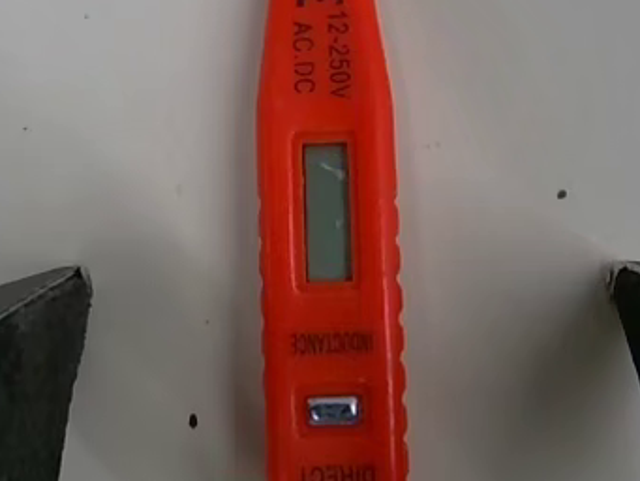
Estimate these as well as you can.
The range from the camera to the spot at pixel column 443, row 248 is 3.7 inches.
From the lens, the spot at pixel column 426, row 166 is about 3.7 inches away.
The image puts the spot at pixel column 635, row 237 at a depth of 3.8 inches.
The spot at pixel column 520, row 59 appears at a camera distance of 3.8 inches.
The distance of the spot at pixel column 520, row 59 from the spot at pixel column 8, row 74 is about 2.7 inches.
In camera coordinates, the spot at pixel column 49, row 47 has a depth of 4.0 inches.
